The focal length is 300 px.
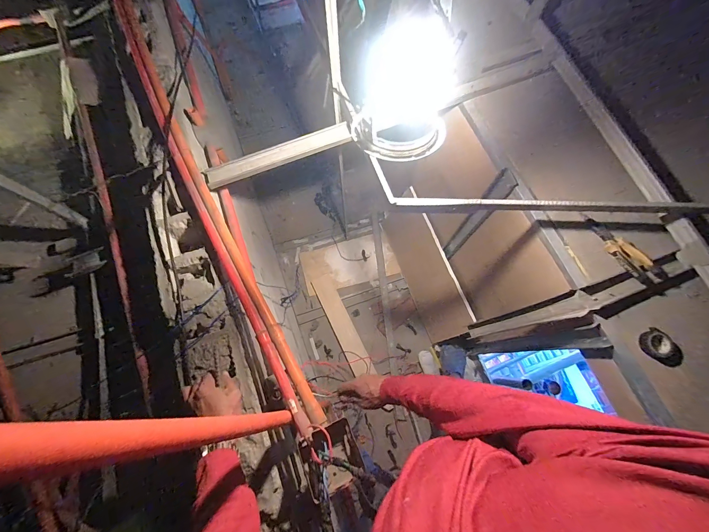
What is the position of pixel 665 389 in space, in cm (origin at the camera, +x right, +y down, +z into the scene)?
(76.0, 30.2, 73.4)

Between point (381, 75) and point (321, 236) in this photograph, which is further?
point (321, 236)

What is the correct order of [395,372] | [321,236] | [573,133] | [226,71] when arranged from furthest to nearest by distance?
1. [226,71]
2. [321,236]
3. [395,372]
4. [573,133]

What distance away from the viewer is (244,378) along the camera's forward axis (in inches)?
24.80

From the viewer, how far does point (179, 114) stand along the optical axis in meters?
0.866

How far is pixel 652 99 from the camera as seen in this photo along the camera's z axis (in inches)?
32.38

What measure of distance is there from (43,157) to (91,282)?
2.025 ft

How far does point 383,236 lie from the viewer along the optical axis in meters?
1.677

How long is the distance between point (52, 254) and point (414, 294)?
1.404 meters

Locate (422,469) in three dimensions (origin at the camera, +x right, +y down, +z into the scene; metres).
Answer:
(0.095, 0.285, 0.421)

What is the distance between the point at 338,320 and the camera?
154.1 centimetres

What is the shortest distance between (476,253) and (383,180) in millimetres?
561

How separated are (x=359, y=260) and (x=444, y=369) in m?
0.691

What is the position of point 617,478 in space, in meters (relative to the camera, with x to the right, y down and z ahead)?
(0.198, 0.160, 0.227)

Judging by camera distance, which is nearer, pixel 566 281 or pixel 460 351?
pixel 566 281

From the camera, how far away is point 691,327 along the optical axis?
0.688m

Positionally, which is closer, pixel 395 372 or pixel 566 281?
pixel 566 281

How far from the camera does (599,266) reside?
27.23 inches

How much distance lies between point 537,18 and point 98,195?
133.1 cm

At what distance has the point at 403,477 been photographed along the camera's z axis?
0.432 meters

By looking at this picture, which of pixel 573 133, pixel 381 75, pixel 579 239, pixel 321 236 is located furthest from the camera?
pixel 321 236

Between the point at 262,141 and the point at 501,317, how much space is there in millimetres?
2162

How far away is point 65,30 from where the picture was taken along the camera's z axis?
1177 millimetres
